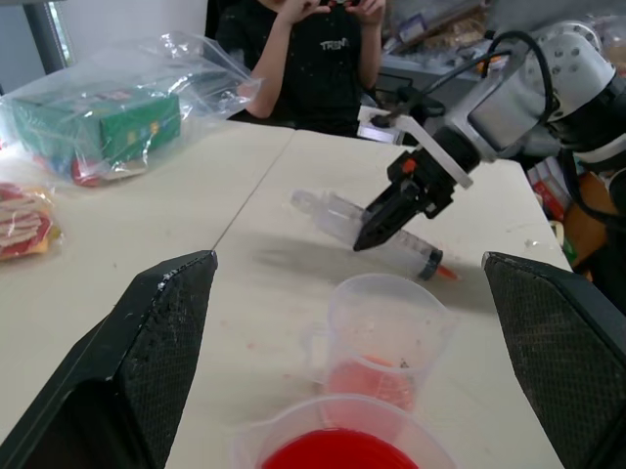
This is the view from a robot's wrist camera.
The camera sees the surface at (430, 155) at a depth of 32.1cm.
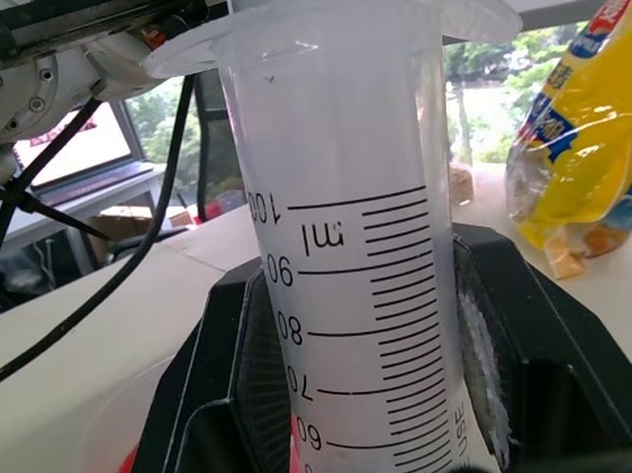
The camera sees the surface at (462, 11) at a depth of 7.9cm.
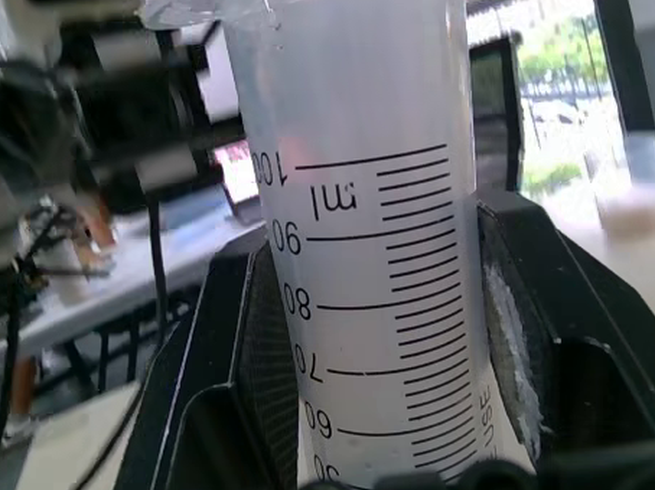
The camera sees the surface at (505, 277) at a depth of 7.7cm.
